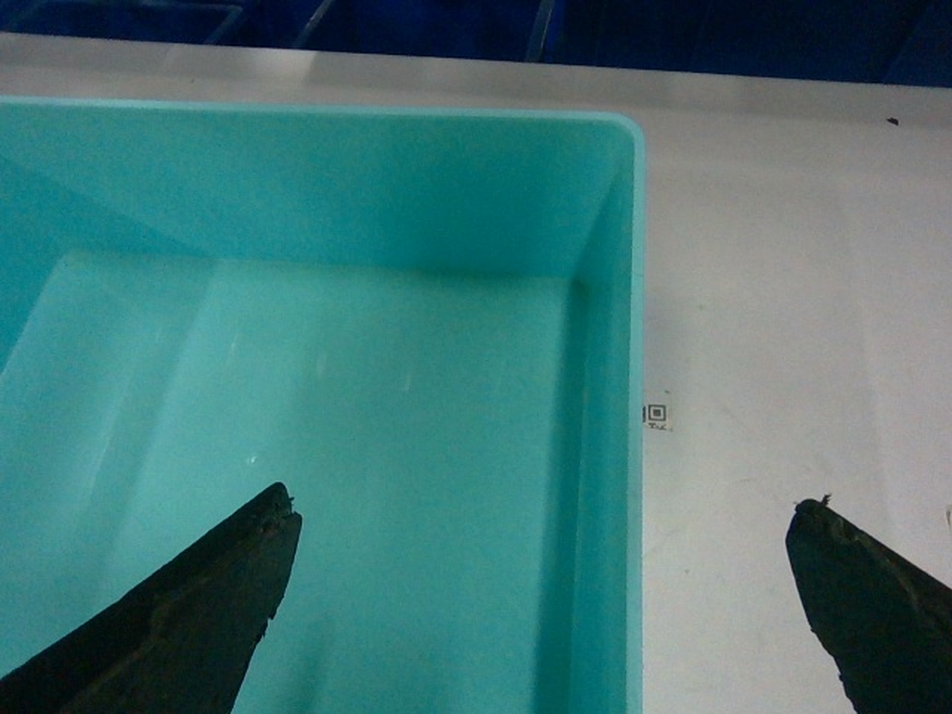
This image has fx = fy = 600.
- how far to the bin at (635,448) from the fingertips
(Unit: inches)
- 2.7in
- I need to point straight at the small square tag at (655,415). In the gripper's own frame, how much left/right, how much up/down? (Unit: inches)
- 2.6in to the right and 3.3in down
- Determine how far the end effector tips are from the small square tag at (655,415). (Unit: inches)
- 7.2in
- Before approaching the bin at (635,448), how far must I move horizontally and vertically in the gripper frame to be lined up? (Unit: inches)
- 1.2in to the right and 1.1in down
